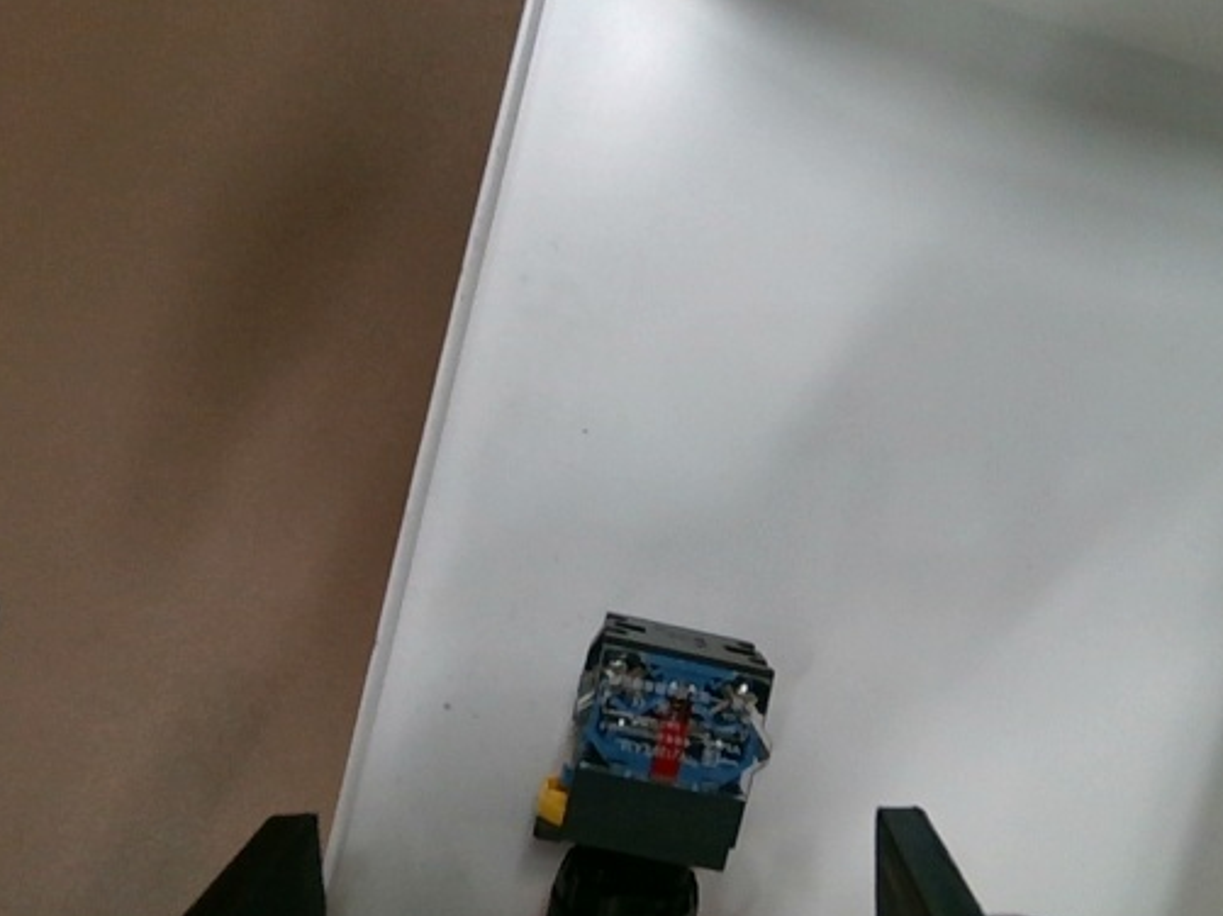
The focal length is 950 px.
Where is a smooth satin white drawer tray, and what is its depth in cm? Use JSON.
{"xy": [975, 381], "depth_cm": 20.2}
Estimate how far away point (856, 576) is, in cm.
20.5
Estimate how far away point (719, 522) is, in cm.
20.3
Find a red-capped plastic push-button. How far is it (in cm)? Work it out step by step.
Location: (651, 822)
Edge pixels: (536, 818), (722, 865)
Span in the image = √((722 - 536)² + (865 - 818)²) = 192 px
Real span ≈ 3.7 cm
Distance = focal length · real span / span in the image = 950 · 3.7 / 192 = 18.3 cm
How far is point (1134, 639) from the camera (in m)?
0.21
